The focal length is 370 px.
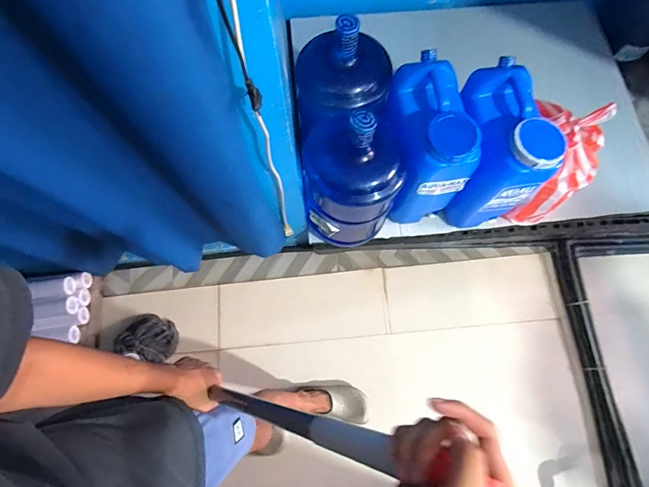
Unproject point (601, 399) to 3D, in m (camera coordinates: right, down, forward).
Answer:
(0.874, 0.492, 1.170)

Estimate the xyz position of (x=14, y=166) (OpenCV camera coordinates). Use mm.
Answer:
(-490, -122, 586)

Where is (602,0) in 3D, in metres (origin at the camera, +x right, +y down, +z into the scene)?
(0.977, -0.854, 1.305)

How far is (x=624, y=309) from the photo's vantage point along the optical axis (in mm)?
1285

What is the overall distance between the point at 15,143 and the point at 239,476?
3.348 feet

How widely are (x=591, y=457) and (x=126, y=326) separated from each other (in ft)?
4.922

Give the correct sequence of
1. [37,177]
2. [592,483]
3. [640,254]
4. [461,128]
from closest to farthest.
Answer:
[37,177]
[461,128]
[592,483]
[640,254]

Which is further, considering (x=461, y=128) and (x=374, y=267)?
(x=374, y=267)

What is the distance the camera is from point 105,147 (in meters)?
0.640

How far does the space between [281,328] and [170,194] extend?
24.58 inches

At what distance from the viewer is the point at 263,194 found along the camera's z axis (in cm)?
91.7

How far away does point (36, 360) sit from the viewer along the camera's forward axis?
371 mm

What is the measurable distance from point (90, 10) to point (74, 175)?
305 mm

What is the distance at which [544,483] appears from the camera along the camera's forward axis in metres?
1.098

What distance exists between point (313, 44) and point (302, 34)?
535 mm

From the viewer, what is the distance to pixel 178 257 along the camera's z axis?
1.052 m

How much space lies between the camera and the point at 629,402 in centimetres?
122.5

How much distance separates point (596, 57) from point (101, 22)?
65.90 inches

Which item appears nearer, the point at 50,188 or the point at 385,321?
the point at 50,188

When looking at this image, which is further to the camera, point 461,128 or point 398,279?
point 398,279

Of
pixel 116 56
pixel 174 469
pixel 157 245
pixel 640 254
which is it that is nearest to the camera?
pixel 174 469

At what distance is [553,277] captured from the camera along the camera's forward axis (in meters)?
1.282

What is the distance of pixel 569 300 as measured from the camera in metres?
1.258
